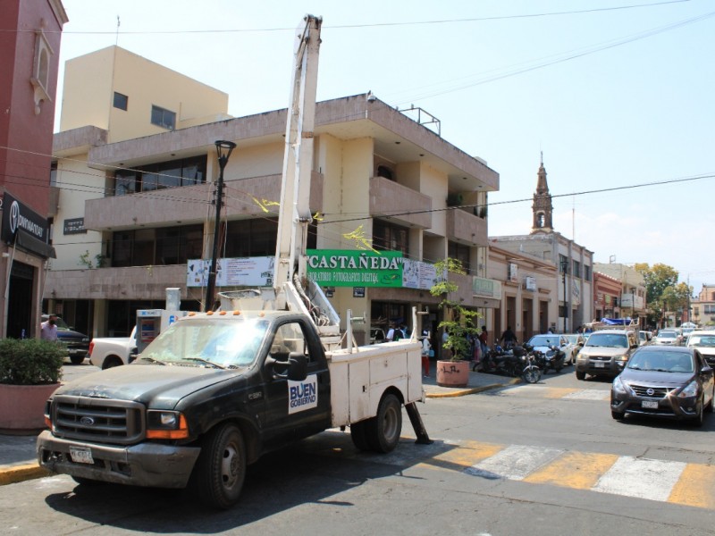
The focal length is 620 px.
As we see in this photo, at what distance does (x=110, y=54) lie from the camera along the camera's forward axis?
30562 mm

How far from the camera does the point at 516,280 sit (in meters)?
40.3

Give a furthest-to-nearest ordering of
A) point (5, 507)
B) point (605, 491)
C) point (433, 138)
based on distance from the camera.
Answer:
point (433, 138)
point (605, 491)
point (5, 507)

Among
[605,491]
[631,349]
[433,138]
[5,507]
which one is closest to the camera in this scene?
[5,507]

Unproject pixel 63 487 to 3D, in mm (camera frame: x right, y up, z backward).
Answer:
(-3158, -2360, -6617)

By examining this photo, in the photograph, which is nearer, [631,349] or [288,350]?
[288,350]

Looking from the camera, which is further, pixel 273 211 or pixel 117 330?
pixel 117 330

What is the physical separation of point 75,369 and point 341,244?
34.6 feet

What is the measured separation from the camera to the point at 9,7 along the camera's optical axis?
14328 mm

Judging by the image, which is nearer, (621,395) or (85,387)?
(85,387)

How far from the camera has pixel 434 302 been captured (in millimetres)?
26344

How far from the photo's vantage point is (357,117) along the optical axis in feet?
73.2

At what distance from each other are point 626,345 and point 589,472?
15.8m

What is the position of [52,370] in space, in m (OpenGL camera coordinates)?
(-4.35, -1.46, -8.77)

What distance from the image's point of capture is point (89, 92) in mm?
30984

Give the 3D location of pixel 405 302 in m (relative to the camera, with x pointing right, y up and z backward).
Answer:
(2.10, -1.51, -26.98)

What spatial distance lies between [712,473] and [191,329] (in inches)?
269

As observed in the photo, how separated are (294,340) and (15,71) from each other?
11.6 meters

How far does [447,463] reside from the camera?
819 centimetres

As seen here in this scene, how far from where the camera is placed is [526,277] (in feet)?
139

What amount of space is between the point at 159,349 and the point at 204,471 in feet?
6.42

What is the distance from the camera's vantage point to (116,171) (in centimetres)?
3052

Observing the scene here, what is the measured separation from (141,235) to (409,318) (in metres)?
13.4
